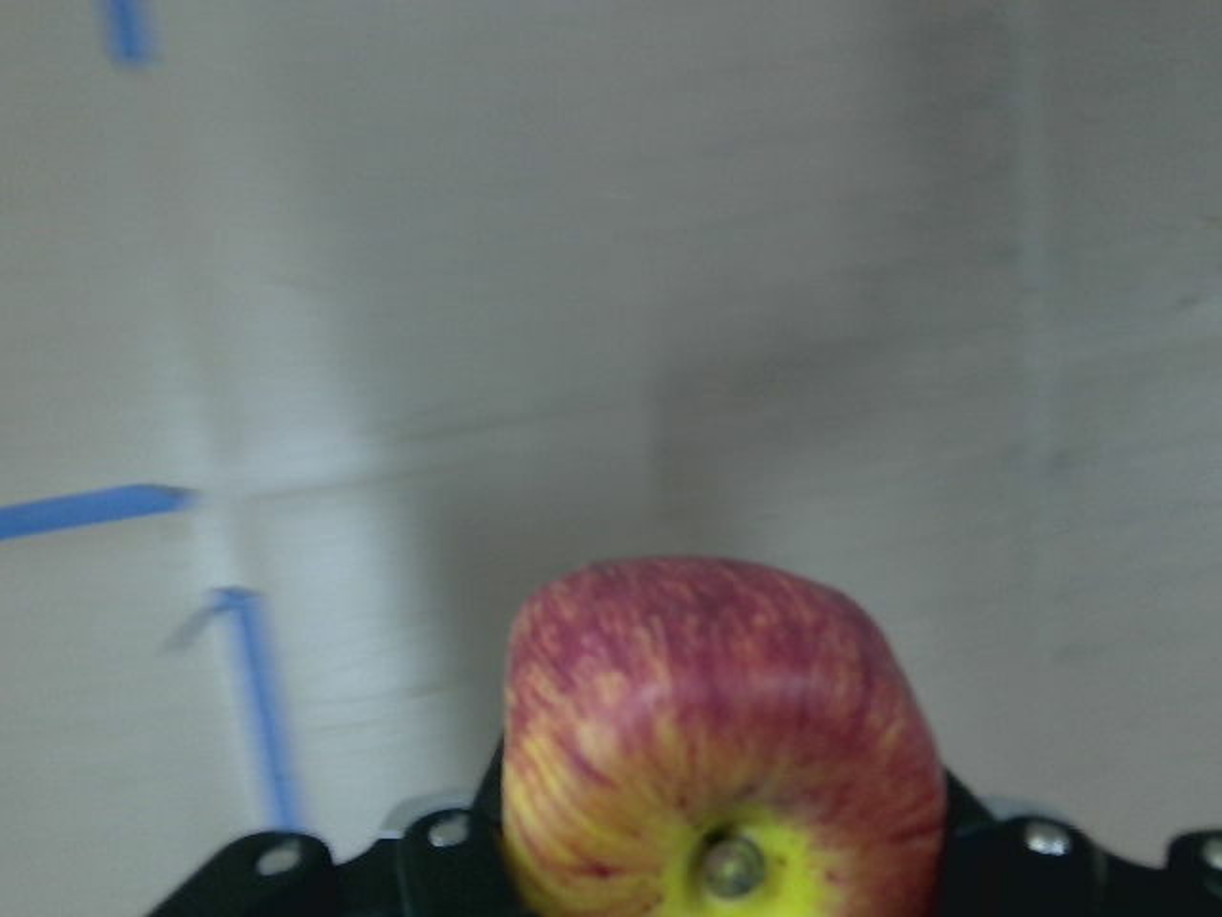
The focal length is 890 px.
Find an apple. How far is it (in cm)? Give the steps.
Pixel: (722, 753)
Edges: (505, 737), (932, 737)
Apparent size = 932 - 505 = 427 px
Real size ≈ 5.6 cm
Depth = focal length × real size / apparent size = 890 × 5.6 / 427 = 11.7 cm
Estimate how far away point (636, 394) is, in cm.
26.3
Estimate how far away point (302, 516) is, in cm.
27.2
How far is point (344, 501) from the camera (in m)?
0.271
